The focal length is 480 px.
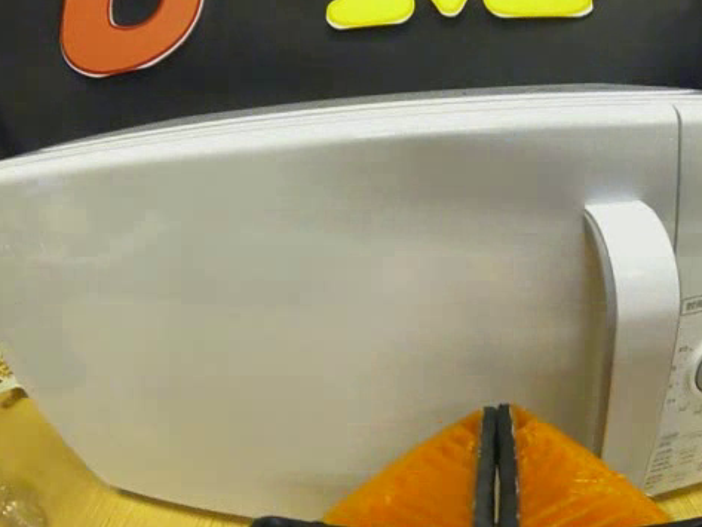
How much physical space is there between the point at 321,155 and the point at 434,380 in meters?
0.093

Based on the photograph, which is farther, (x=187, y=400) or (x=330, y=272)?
(x=187, y=400)

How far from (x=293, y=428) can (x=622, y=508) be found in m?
0.130

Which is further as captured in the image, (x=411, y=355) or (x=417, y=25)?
(x=417, y=25)

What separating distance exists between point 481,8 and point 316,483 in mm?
573

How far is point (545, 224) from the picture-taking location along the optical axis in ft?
0.428

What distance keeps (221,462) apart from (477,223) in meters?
0.175

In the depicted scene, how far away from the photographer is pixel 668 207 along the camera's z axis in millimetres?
122

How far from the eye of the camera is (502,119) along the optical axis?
0.399 ft

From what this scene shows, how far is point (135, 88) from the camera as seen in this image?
57.3 cm

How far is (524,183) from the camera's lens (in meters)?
0.126

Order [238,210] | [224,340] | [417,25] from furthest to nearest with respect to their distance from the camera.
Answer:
[417,25] > [224,340] > [238,210]

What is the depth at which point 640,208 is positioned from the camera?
0.120m

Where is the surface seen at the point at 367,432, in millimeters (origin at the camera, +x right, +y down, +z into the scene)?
(2, 75, 177)

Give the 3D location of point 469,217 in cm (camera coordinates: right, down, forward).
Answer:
(3.4, -1.5, 13.3)

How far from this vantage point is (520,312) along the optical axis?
14.4cm

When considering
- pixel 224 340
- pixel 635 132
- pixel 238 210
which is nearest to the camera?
pixel 635 132

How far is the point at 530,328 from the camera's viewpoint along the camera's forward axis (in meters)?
0.145

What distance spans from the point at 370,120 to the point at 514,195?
0.159 feet

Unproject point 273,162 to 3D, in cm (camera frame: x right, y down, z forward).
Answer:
(-2.4, -3.2, 13.7)

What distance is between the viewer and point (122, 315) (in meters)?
0.174

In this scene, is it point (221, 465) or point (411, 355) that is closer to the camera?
point (411, 355)

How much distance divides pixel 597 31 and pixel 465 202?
514 mm
